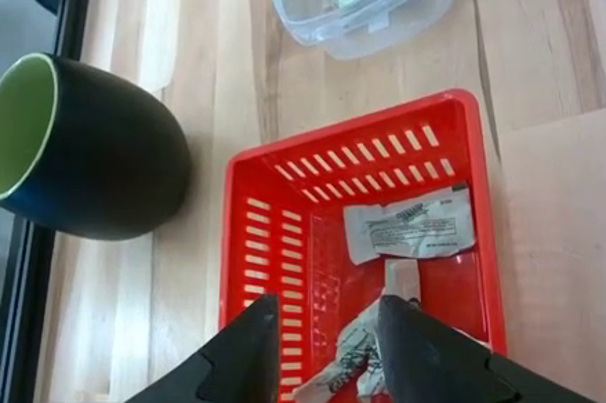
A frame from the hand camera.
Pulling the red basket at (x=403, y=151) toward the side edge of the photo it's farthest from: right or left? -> Left
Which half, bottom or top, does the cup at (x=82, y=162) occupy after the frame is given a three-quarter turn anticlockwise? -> Top
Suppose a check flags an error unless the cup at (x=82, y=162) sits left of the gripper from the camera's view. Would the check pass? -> Yes
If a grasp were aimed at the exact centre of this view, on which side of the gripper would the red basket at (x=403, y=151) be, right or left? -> Right
